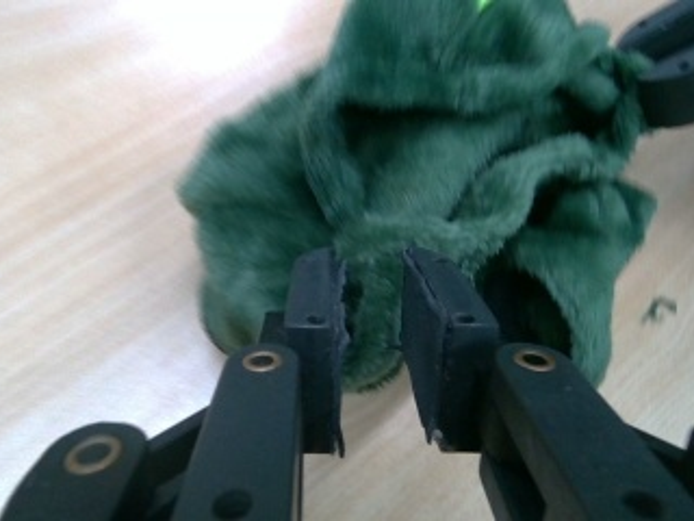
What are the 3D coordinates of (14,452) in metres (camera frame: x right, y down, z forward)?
(-0.099, 0.057, 0.133)

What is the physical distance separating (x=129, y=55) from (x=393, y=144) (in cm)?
14.5

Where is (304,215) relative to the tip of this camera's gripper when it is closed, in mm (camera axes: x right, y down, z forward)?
(-14, -19, 7)

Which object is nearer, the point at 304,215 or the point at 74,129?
the point at 304,215

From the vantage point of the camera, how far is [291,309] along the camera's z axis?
0.254ft

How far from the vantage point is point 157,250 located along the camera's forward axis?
167mm

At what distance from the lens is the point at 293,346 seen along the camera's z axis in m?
0.074

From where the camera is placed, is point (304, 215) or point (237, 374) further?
point (304, 215)

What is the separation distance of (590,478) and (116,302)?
0.490ft

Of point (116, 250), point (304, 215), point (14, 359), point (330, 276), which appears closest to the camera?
point (330, 276)

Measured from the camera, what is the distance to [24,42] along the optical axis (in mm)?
202

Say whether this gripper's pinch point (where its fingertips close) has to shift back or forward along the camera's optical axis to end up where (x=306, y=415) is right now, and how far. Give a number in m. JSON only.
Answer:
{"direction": "back", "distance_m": 0.037}

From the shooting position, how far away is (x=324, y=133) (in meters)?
0.128

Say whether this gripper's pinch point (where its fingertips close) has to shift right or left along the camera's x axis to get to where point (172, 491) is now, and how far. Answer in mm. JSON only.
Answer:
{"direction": "left", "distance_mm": 26}

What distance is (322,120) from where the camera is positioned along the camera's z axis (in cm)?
12.8

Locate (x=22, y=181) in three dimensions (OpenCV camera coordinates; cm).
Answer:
(-12.4, -3.0, 17.2)

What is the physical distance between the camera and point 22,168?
174 millimetres

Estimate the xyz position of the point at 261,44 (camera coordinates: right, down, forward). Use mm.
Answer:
(-41, -102, 220)

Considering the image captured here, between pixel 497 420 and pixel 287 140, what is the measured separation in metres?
0.092

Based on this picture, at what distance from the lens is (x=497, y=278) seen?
0.407 feet

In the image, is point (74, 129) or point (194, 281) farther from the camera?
point (74, 129)

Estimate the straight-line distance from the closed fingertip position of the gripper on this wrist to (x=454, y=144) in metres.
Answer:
0.053

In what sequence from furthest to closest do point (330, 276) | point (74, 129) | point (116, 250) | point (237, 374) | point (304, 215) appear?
1. point (74, 129)
2. point (116, 250)
3. point (304, 215)
4. point (330, 276)
5. point (237, 374)

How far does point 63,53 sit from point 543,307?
220 millimetres

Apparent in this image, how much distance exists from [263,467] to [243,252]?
0.228 ft

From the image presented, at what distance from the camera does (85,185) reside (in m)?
0.175

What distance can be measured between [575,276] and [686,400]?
0.091 m
